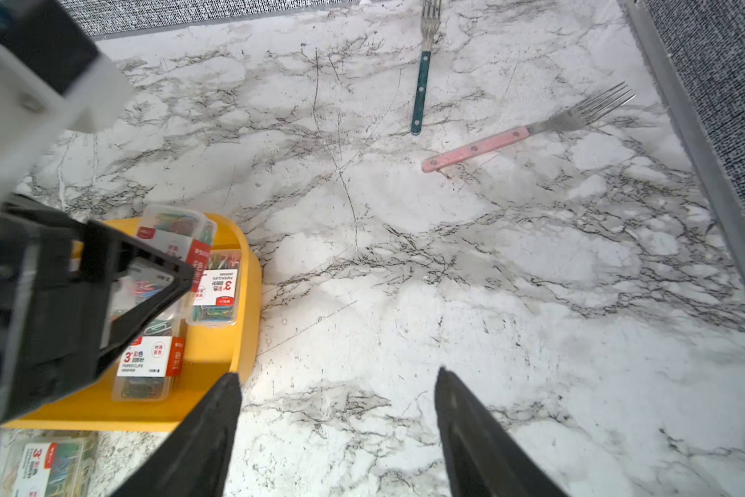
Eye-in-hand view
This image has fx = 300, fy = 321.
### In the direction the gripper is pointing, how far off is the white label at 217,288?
The white label at 217,288: 17.1 centimetres.

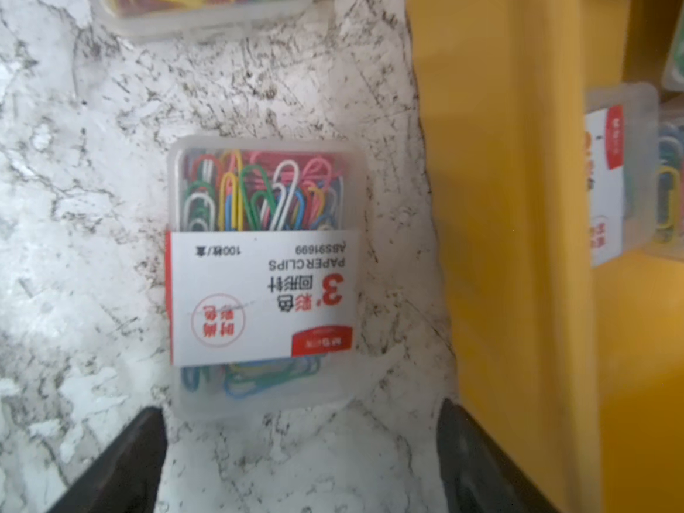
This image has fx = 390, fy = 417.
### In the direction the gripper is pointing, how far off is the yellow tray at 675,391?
The yellow tray at 675,391: 6.0 centimetres.

